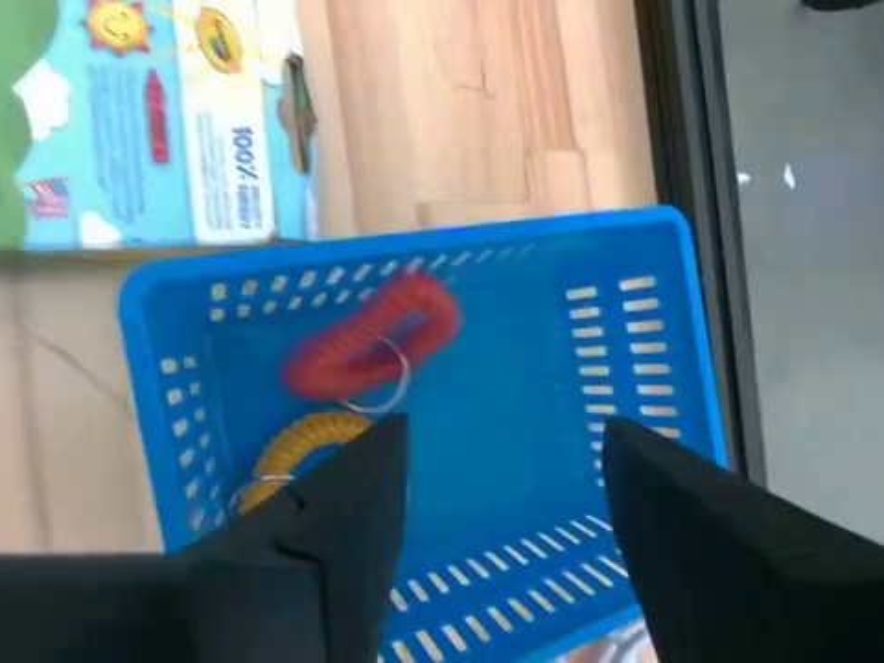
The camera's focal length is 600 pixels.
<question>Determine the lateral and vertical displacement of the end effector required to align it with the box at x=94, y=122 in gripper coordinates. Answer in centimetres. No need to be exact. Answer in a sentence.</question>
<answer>The in-plane displacement from the gripper axis to the box at x=94, y=122 amounts to 10 centimetres left and 5 centimetres up.</answer>
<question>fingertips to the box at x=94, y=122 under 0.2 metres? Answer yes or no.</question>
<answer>Yes.</answer>
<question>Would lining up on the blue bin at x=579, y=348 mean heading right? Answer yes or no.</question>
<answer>Yes.</answer>
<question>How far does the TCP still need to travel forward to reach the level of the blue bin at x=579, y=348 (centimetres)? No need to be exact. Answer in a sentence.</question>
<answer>The remaining forward travel before the fingers are even with the blue bin at x=579, y=348 is 11 centimetres.</answer>
